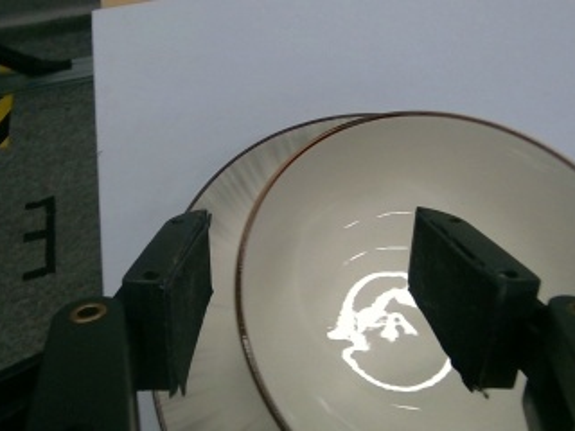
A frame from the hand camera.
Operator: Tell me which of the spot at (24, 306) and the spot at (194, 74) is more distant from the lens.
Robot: The spot at (24, 306).
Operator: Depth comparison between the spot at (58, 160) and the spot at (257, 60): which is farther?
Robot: The spot at (58, 160).
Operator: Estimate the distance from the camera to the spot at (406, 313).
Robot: 0.166 m.
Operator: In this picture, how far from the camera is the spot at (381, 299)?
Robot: 0.169 m.
